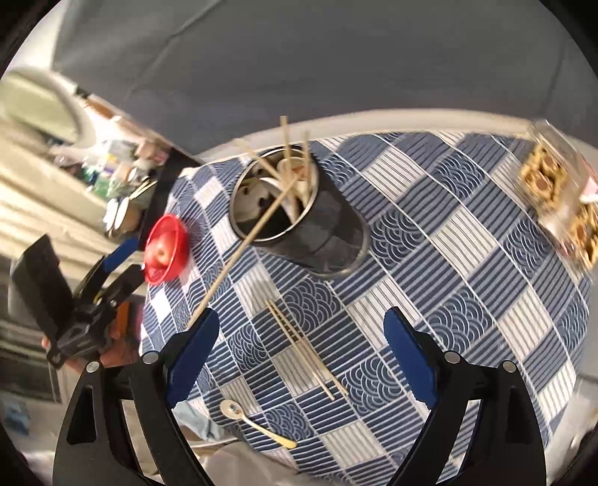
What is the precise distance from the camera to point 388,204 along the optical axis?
312 mm

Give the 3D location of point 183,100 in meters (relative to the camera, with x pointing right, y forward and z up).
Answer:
(-0.260, 0.392, 0.333)

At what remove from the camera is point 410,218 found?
0.290m

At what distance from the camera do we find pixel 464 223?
9.78 inches

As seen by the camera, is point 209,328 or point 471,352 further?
point 471,352

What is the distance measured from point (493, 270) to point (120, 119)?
2.909 feet

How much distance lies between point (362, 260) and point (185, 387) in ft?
0.901

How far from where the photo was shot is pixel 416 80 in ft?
0.826

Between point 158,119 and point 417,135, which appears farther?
point 158,119

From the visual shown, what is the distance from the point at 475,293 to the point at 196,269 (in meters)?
0.518

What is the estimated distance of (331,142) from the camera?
39.1 cm

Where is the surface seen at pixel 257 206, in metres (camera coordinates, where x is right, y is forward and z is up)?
(-0.046, 0.253, 0.047)

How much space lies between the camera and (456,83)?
8.64 inches

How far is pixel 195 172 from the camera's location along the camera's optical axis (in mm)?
586

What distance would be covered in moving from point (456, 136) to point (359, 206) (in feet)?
0.691

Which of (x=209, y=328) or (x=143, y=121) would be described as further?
(x=143, y=121)

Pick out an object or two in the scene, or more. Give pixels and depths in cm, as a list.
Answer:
- long chopstick (247, 239): 20.2 cm
- small gold-handled spoon (258, 426): 29.9 cm

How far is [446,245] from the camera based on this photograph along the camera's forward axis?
10.14 inches
